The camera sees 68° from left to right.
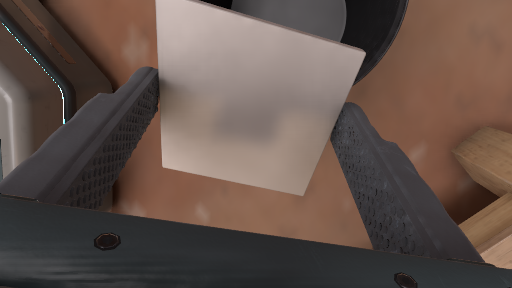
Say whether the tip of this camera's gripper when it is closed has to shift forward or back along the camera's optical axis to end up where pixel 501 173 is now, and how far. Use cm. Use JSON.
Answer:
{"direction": "forward", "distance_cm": 29.0}

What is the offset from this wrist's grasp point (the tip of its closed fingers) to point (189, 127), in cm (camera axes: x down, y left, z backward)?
(1.2, 3.2, 0.2)

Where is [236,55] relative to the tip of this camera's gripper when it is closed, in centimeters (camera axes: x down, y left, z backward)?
(-2.3, 0.6, 2.0)

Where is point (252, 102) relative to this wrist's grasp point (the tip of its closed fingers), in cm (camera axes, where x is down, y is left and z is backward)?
(-0.1, -0.2, 0.9)

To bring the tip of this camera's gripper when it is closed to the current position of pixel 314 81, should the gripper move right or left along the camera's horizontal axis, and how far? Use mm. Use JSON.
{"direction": "right", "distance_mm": 34}

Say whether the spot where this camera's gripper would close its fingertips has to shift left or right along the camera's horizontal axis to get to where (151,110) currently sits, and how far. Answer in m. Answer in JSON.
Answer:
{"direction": "left", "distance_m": 0.049}

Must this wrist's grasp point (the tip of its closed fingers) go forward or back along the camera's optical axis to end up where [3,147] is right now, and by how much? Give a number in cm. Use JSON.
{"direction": "forward", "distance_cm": 23.7}

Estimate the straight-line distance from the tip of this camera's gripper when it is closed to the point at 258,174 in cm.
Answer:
4.1

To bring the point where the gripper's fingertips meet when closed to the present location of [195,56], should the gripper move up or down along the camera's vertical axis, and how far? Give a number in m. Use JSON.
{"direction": "up", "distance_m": 0.022}

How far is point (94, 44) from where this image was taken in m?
0.669

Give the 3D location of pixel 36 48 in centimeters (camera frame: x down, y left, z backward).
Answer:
(-13.0, 29.9, -51.5)

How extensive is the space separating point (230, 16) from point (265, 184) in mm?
96

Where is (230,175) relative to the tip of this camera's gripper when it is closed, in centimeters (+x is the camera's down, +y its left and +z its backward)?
(3.9, 1.1, -1.2)

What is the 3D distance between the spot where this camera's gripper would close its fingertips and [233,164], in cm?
3.5

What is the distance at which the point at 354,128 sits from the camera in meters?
0.178

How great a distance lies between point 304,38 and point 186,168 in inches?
3.83

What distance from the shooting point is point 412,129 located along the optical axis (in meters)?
0.647

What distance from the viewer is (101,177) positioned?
12.6 centimetres

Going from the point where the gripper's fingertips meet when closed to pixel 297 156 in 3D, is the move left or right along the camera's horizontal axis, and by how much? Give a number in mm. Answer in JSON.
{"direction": "right", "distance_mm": 27}

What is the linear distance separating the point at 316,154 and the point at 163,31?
0.104 metres
